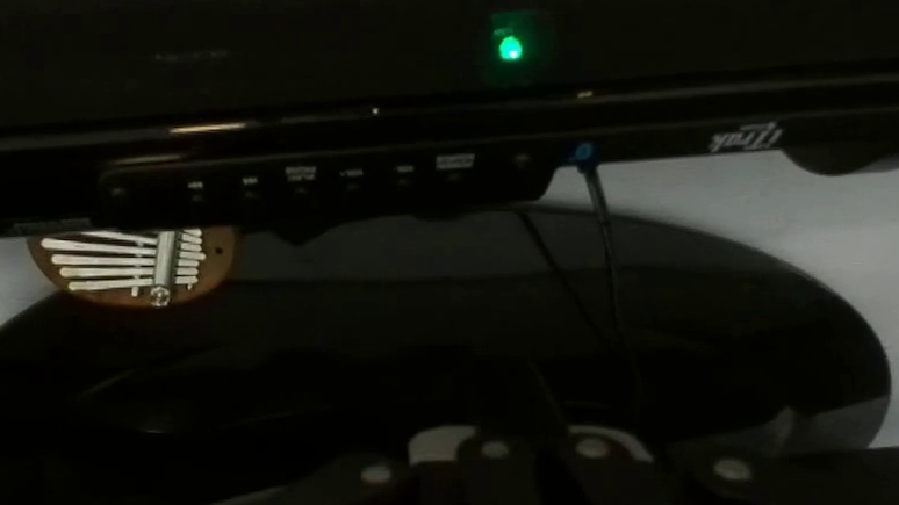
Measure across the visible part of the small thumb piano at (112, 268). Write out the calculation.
Real span ≈ 6.4 cm
Opposite edges: (42, 270), (233, 266)
Span in pixels = √((233 − 42)² + (270 − 266)²) = 191 px
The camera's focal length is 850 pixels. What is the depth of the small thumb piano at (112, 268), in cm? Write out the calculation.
Distance = focal length × real span / span in pixels = 850 × 6.4 / 191 = 28.5 cm
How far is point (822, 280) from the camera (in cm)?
34.2
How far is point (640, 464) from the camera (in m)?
0.12
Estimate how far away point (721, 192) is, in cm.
31.6
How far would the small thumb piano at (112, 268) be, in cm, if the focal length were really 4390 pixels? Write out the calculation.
Distance = focal length × real span / span in pixels = 4390 × 6.4 / 191 = 147.1 cm
